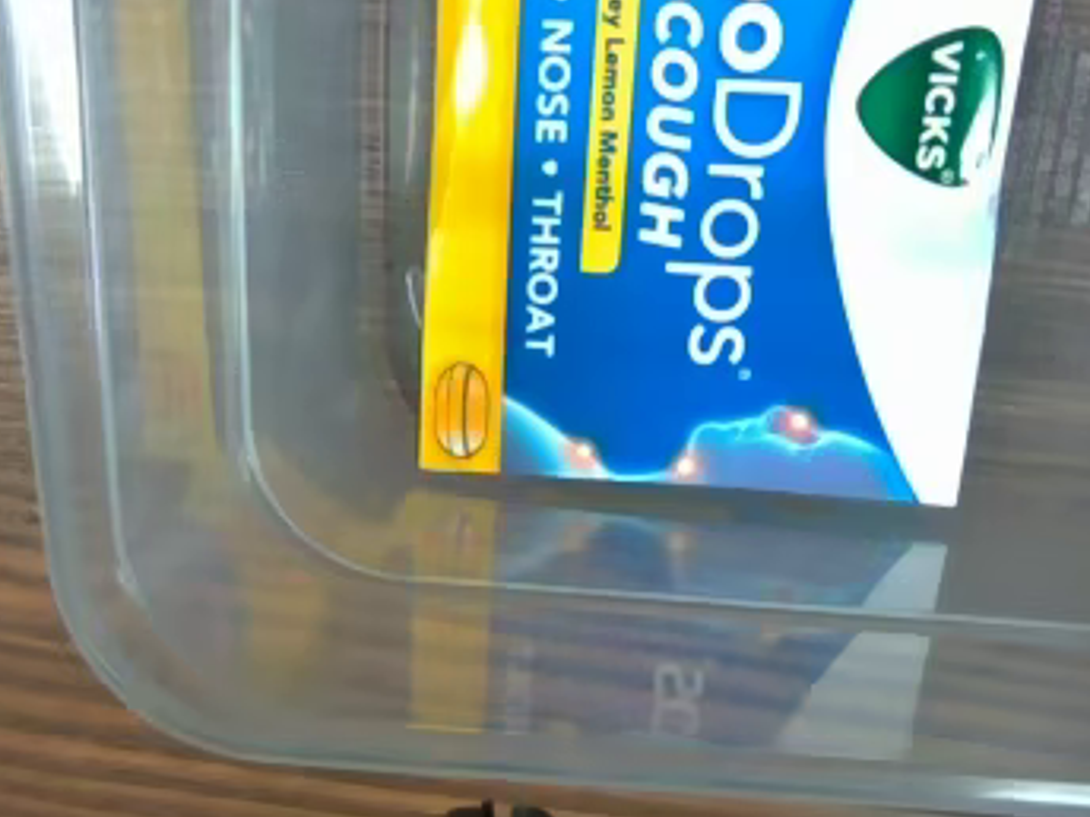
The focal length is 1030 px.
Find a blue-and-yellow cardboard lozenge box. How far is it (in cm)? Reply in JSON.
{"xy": [730, 87], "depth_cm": 13.7}
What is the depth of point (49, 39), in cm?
16.9
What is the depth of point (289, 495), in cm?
19.0
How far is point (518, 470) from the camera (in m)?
0.159
